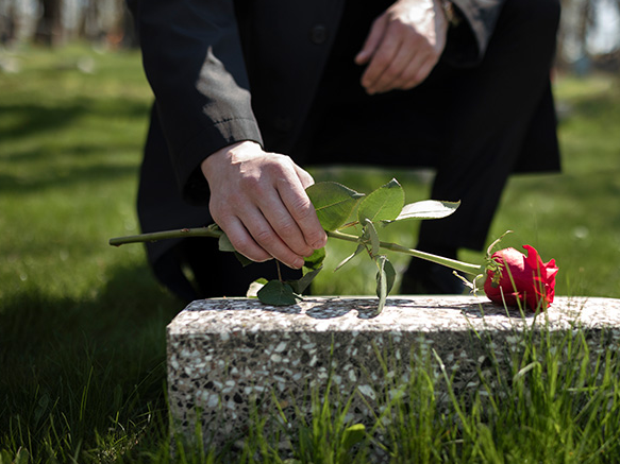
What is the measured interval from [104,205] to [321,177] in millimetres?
1674

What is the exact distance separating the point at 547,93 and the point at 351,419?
158cm

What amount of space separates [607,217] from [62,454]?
3.70 metres

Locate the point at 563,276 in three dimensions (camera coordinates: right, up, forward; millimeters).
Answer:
(927, -164, 2269)

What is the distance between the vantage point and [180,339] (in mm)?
1102

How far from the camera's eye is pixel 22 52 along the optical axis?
1539 centimetres

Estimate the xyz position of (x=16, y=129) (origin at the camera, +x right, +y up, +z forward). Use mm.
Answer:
(-2892, 1020, 6591)

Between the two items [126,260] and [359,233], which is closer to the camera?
[359,233]

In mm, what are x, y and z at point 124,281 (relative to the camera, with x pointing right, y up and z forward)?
(-709, -193, 2524)

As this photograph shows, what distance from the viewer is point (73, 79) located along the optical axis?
1051 centimetres

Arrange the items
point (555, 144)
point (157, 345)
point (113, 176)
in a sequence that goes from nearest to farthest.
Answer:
point (157, 345), point (555, 144), point (113, 176)

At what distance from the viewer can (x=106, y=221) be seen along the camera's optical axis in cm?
356

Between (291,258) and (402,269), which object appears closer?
(291,258)

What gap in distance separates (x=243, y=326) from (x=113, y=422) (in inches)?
15.6

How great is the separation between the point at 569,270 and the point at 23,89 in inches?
330

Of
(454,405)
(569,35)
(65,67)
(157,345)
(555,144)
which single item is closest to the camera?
(454,405)

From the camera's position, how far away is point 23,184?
453 cm

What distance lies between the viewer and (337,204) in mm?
1207

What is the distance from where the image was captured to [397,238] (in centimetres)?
319

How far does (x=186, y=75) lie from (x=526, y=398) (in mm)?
966

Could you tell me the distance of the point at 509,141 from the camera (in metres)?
2.06

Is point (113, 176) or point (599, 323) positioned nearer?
point (599, 323)

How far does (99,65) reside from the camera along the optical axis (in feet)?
44.8
